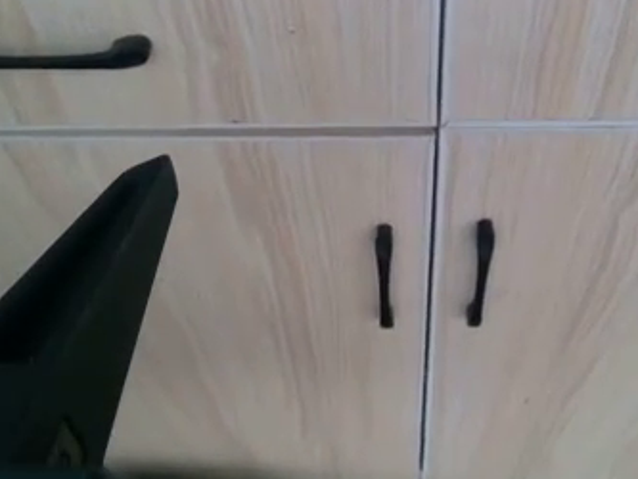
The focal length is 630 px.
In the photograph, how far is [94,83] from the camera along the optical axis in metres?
0.41

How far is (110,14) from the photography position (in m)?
0.37

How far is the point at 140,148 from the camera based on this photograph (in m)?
0.45

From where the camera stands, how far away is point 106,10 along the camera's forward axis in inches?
14.59

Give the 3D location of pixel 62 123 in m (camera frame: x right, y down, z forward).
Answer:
(-0.172, -0.079, 0.437)

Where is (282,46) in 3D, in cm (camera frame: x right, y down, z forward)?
(-2.2, -11.8, 38.0)

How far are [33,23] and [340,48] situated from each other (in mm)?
182

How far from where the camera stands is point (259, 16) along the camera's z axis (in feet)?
1.20

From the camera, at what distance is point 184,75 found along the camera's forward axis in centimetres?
40.2

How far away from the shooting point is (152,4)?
1.202 feet

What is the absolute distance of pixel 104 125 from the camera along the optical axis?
0.44 m

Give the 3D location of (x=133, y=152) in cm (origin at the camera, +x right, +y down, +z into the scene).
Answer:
(-12.9, -6.2, 45.2)

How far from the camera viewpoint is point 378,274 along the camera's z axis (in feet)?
1.78
